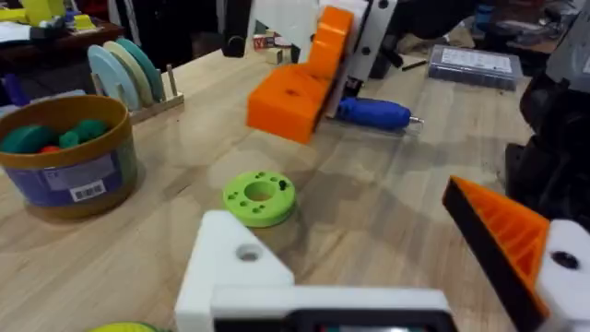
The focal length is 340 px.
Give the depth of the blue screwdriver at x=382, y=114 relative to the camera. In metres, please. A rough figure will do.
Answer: approx. 0.56 metres
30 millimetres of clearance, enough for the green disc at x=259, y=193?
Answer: no
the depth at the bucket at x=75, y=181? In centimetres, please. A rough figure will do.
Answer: approx. 35 centimetres
